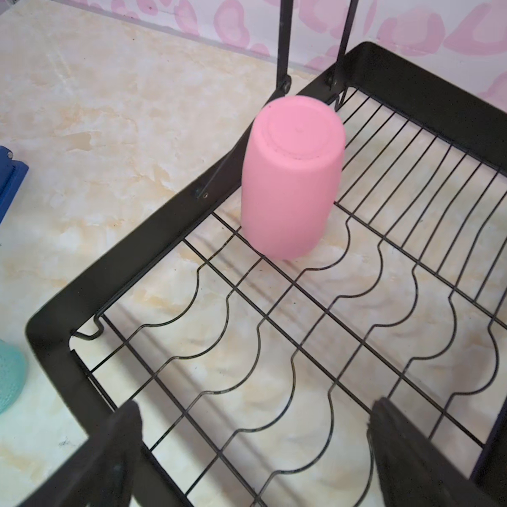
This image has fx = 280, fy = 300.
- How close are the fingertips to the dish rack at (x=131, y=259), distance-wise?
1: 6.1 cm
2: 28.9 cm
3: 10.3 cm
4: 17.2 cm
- 4: 17.2 cm
